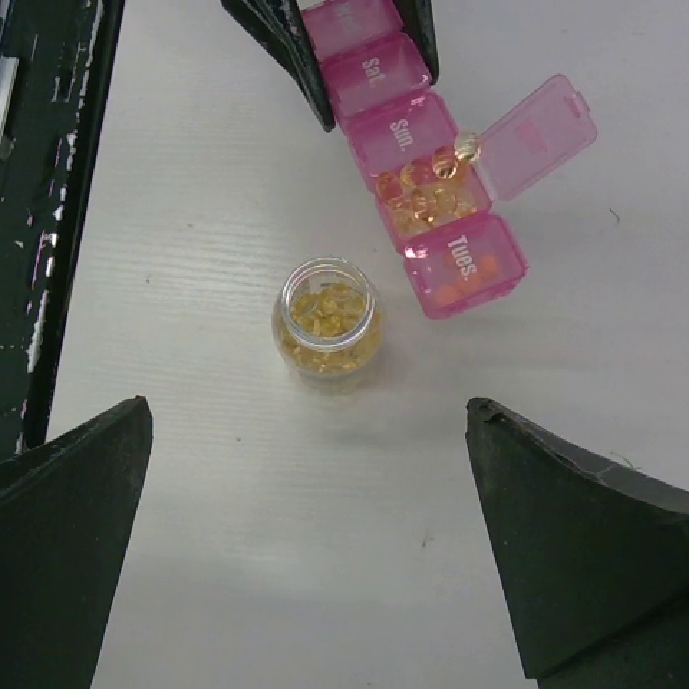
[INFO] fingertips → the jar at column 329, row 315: 84 millimetres
